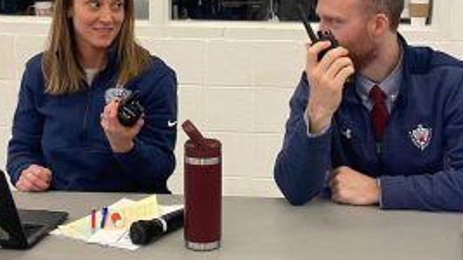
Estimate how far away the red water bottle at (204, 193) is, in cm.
143.2
